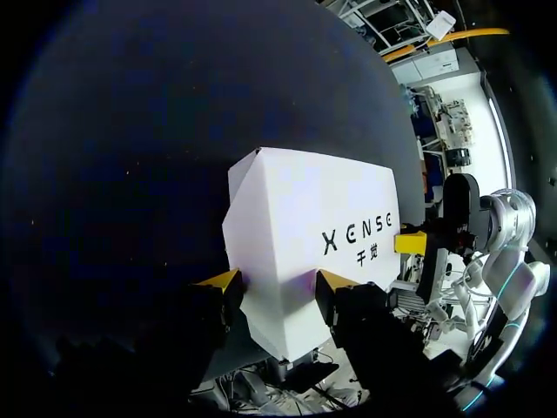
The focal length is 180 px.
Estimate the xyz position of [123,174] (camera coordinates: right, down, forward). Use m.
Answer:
(-0.099, -0.019, 0.083)

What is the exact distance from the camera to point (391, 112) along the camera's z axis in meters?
0.349

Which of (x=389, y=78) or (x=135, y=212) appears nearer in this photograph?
(x=135, y=212)

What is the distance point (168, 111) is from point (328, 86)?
0.199m

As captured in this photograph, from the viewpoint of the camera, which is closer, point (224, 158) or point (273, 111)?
point (224, 158)

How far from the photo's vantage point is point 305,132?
17.1cm

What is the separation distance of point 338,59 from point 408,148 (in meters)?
0.326

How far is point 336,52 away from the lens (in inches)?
9.31

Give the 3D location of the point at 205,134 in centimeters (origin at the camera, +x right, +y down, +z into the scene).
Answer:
(-5.3, -5.0, 11.7)

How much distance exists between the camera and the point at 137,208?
89 mm

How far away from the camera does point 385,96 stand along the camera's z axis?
0.348 meters

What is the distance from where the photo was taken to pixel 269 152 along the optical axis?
9.2 cm

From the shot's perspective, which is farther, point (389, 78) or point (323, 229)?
point (389, 78)

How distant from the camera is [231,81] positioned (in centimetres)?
12.8

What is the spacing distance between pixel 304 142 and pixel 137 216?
15.3 cm

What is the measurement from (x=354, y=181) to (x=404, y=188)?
300 millimetres

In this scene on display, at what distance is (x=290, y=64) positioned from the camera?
167 mm
